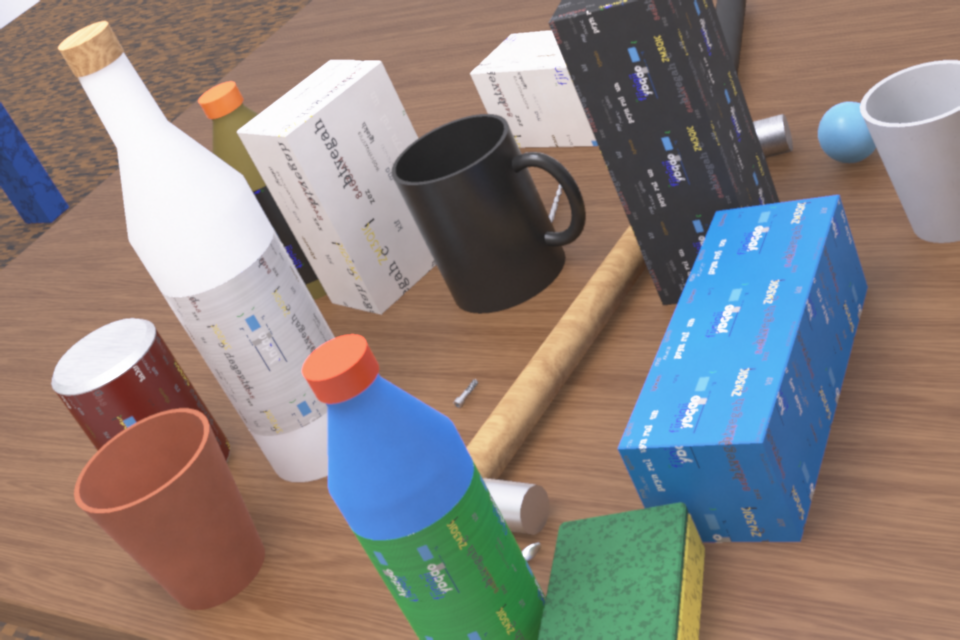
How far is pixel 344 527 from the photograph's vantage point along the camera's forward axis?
81.7cm

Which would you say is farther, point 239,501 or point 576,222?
point 576,222

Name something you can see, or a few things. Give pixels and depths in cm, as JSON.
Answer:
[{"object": "bottle", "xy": [420, 505], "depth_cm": 58.9}, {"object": "mug", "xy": [486, 212], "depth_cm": 90.4}]

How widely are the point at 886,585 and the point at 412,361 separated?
40.1cm

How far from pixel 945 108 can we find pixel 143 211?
469mm

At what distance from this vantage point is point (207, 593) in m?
0.797

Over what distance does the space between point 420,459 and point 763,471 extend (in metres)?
0.166

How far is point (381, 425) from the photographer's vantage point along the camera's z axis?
0.583 metres

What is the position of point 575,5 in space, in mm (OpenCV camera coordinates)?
(53, -176, 772)

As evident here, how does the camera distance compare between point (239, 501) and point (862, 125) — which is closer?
point (239, 501)

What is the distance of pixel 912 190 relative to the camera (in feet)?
2.595

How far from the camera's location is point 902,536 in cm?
64.0

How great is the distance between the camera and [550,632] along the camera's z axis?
63.3 cm

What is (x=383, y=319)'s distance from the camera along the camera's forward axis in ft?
3.281

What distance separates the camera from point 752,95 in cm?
105.2

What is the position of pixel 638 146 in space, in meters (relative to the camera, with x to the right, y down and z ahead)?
(0.092, -0.101, 0.802)

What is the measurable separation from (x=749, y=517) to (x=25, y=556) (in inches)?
20.38

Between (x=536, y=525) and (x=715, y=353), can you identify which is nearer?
(x=715, y=353)
